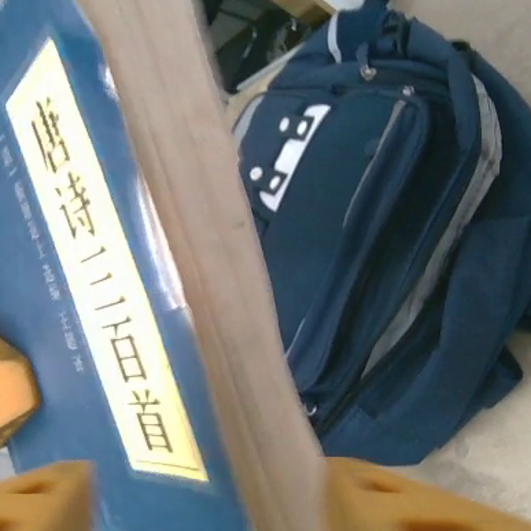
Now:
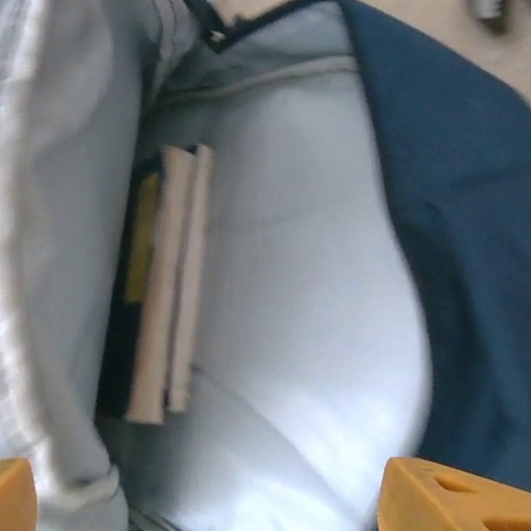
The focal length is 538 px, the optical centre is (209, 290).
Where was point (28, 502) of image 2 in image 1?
on the gripper
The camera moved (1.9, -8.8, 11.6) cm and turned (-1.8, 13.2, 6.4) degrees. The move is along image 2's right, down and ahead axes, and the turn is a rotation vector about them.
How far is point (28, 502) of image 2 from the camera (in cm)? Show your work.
In image 1: it moves with the camera, so can't triangulate
Depth ≈ 9.2 cm
